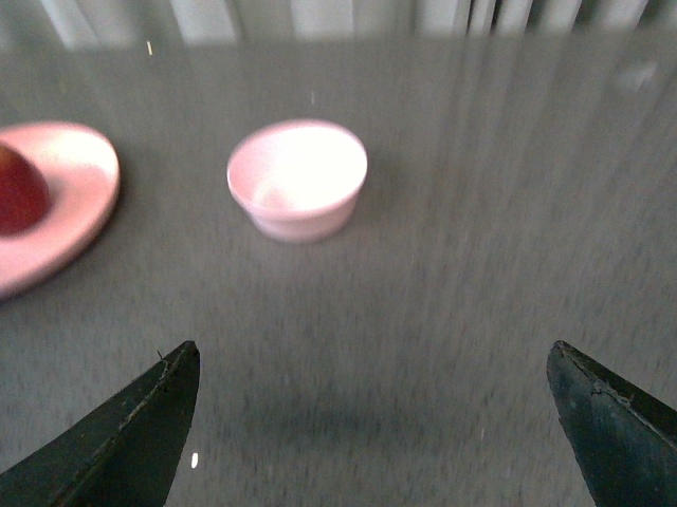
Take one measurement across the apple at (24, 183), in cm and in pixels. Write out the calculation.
Actual size ≈ 6.3 cm
Edge pixels: (24, 157), (24, 229)
Apparent size = 229 − 157 = 72 px
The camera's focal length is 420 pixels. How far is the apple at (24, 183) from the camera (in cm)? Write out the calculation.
Depth = focal length × actual size / apparent size = 420 × 6.3 / 72 = 36.8 cm
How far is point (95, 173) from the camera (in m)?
0.42
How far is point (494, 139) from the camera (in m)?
0.44
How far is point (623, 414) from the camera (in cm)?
7.6
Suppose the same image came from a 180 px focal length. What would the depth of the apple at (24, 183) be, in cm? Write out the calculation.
Depth = focal length × actual size / apparent size = 180 × 6.3 / 72 = 15.8 cm
